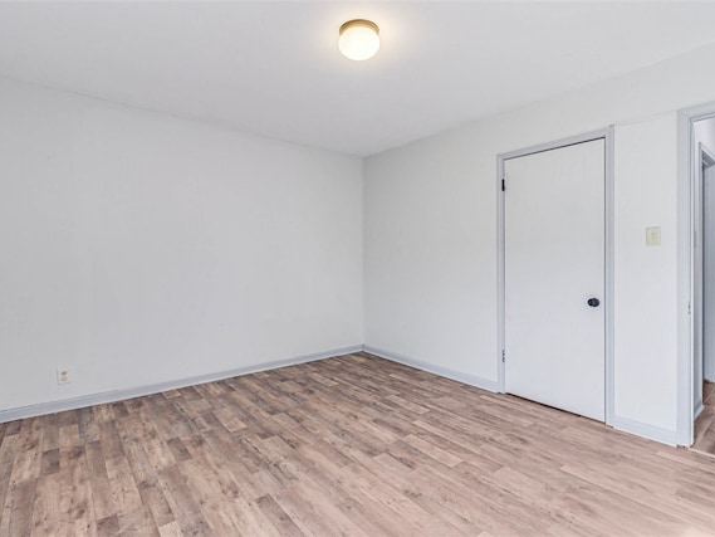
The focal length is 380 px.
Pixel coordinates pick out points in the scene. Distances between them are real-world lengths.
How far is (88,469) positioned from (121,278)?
1.60 metres

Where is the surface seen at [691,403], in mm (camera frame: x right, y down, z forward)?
(2201, 886, 2491)

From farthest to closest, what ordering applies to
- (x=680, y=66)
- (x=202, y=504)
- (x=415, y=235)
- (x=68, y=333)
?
(x=415, y=235) > (x=68, y=333) > (x=680, y=66) > (x=202, y=504)

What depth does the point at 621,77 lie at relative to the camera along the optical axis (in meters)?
2.69

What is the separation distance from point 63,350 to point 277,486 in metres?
2.21

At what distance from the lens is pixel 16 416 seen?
289cm

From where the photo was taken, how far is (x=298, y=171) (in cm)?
445

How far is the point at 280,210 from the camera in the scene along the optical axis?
170 inches

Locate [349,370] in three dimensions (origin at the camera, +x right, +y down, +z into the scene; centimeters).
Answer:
(-8, 113, 423)

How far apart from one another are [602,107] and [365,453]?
2961 mm

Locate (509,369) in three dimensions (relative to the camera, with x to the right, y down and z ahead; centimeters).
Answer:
(138, 91, 343)

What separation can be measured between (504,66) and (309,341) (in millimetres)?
3395

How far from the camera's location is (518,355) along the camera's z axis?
3.37 m

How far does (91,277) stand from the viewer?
317cm

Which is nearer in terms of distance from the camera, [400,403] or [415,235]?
[400,403]

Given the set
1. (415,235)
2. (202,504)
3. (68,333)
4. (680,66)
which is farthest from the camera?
(415,235)

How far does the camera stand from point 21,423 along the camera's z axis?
112 inches

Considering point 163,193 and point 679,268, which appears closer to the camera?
point 679,268

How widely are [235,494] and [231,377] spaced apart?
203 cm

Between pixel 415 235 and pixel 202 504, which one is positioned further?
pixel 415 235

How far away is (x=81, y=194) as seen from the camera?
3.13 m

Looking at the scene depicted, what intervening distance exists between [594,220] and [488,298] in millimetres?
1113

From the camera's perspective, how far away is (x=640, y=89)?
2.60m
